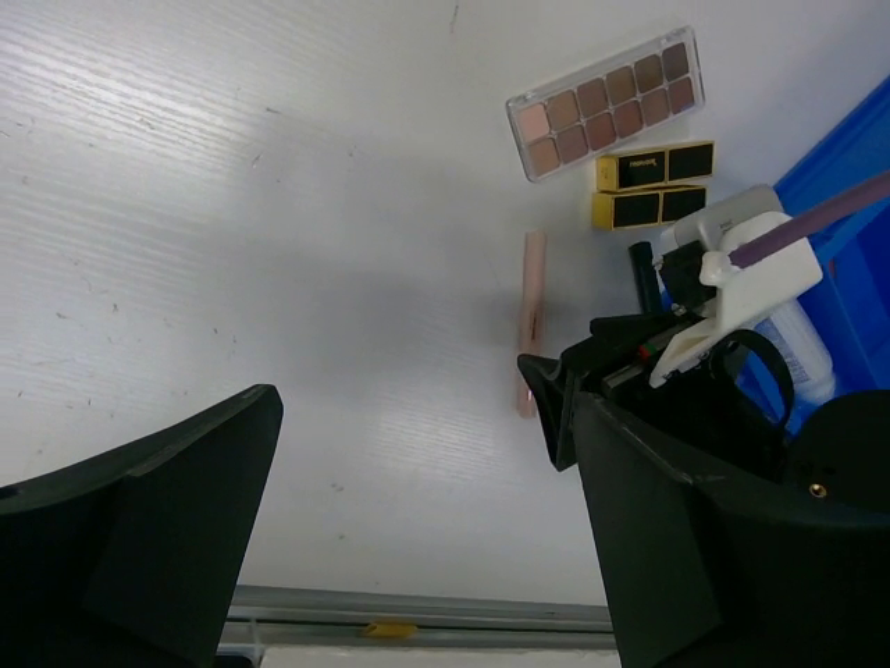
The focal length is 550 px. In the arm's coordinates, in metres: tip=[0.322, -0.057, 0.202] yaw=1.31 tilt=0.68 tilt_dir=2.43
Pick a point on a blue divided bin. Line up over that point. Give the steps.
Blue divided bin: pixel (851, 334)
Going straight down, the gripper lands at: (330, 281)
Gap right in the image ~ 0.365 m
Gap up in the image ~ -0.046 m
Image right, in the arm's axes = (cos(yaw), sin(yaw)) = (cos(1.31), sin(1.31)) = (0.258, 0.966)
Image up, in the arm's axes = (-sin(yaw), cos(yaw)) = (-0.966, 0.258)
Move = gap right * image right + gap up * image up = 0.365 * (0.258, 0.966) + (-0.046) * (-0.966, 0.258) = (0.139, 0.341) m
Goal = tip + move = (0.322, -0.057) + (0.139, 0.341) = (0.461, 0.284) m
Distance to move = sqrt(0.139**2 + 0.341**2) = 0.368 m
Lined up before the move (within 0.02 m)? 0.368 >= 0.02, so no
